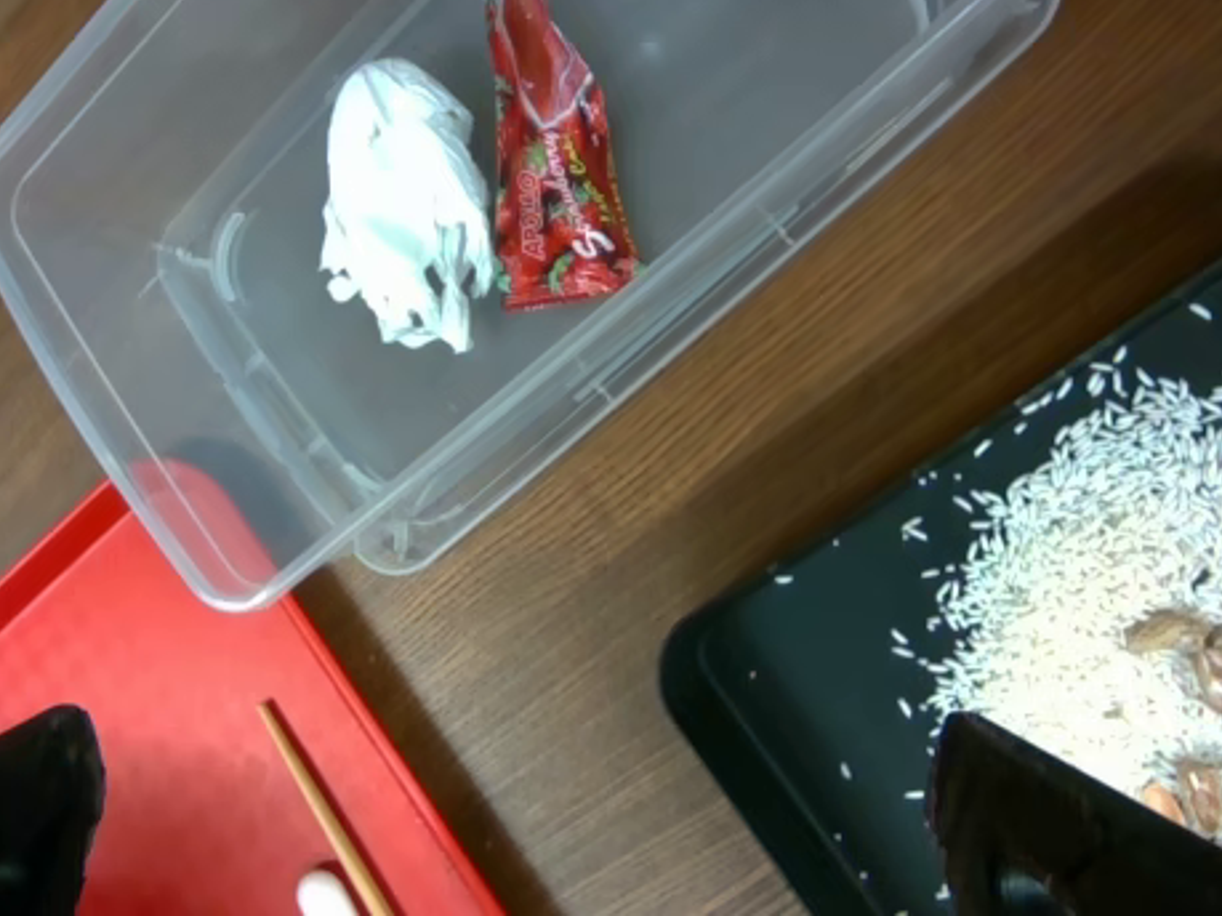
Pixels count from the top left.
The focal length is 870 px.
How long is the white tissue please? Measure in inches. Answer: 4.0 inches
Find the real distance, not the image one, between the red wrapper near (565, 246) and the white tissue near (406, 201). Measure in inches. Answer: 2.4 inches
will need to grip the white tissue, how wide is it
Measure in inches. Answer: 2.4 inches
what depth is the black tray at
Measure in inches. Answer: 12.0 inches
What's the distance to the red wrapper from the camera position? Measure in inches. Answer: 12.2 inches
